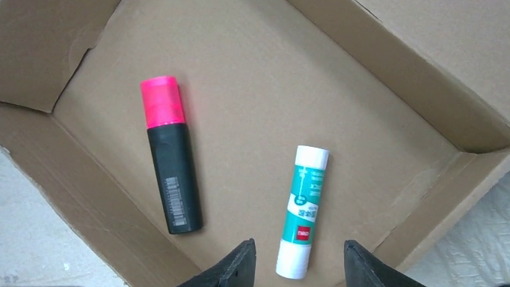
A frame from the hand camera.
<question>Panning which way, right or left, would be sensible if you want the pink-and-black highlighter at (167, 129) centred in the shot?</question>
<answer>left</answer>
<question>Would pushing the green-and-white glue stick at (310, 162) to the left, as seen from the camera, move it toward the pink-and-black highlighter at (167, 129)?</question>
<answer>yes</answer>
